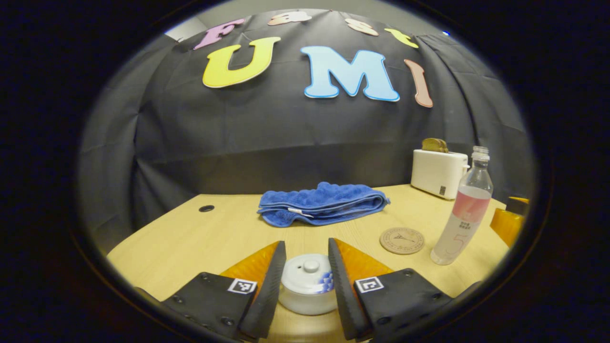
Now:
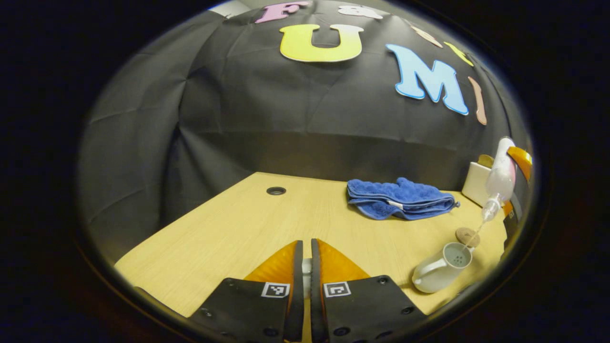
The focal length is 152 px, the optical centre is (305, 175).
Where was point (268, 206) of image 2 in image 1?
[194, 222]
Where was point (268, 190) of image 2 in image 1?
[200, 209]
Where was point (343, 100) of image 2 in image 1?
[253, 117]
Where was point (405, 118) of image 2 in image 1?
[317, 121]
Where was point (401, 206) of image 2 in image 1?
[301, 211]
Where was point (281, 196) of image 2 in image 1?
[208, 213]
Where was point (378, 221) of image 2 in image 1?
[282, 228]
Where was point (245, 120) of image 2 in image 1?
[181, 149]
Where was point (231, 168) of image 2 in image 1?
[180, 193]
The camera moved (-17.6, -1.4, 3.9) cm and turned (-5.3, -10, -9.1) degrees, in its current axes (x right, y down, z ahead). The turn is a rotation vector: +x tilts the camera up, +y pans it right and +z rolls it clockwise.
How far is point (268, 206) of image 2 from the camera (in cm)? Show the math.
Same point in image 1: (194, 222)
Lens distortion: too large to triangulate
Depth ≈ 33.8 cm
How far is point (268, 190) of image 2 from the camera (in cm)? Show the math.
Same point in image 1: (200, 209)
Lens distortion: too large to triangulate
Depth ≈ 42.4 cm
